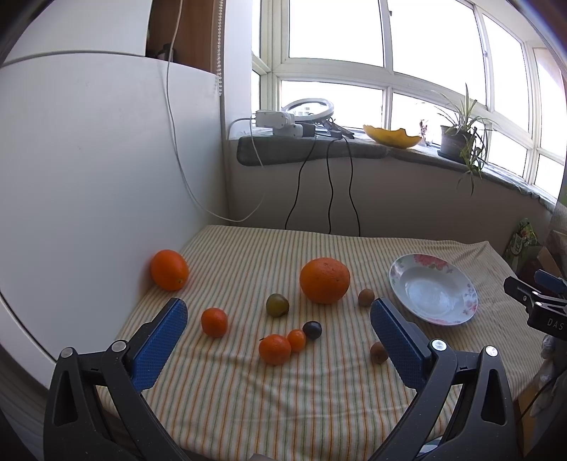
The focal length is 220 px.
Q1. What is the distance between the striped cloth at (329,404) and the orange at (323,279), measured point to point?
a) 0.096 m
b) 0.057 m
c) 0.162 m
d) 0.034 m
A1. c

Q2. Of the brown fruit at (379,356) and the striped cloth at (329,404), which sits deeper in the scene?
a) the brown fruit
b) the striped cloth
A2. a

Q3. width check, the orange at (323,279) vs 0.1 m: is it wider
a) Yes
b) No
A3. b

